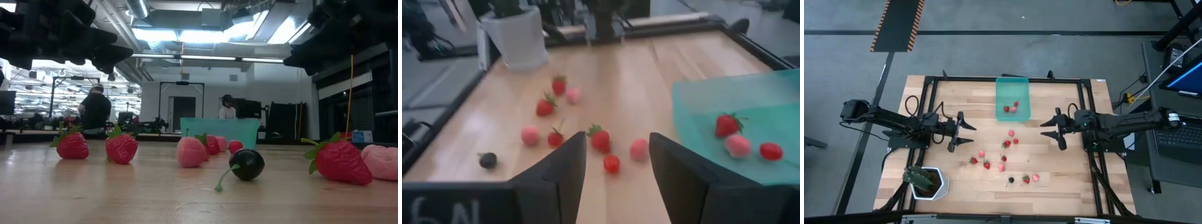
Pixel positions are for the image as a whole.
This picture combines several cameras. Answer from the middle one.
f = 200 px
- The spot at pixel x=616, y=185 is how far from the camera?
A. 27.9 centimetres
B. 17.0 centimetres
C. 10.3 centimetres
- A
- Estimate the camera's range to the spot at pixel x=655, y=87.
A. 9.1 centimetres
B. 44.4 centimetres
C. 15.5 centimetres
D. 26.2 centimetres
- B
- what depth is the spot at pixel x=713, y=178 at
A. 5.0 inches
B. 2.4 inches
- B
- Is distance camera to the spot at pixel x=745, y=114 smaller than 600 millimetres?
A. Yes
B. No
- A
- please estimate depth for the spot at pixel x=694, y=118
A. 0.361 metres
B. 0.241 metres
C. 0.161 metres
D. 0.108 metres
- A
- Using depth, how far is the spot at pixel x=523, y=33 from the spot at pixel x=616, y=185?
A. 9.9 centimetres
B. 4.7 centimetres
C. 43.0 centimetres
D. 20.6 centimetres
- C
